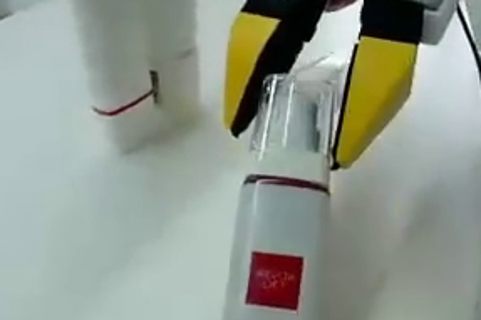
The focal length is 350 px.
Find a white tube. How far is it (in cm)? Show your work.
Position in the image: (272, 312)
Endpoints: (233, 250), (324, 263)
Size in pixels = √((324 - 233)² + (263 - 250)²) = 92 px
Actual size ≈ 2.7 cm
Distance from the camera = focal length · actual size / size in pixels = 350 · 2.7 / 92 = 10.3 cm
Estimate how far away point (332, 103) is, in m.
0.12
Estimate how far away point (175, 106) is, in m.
0.24
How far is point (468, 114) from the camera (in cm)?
29.6
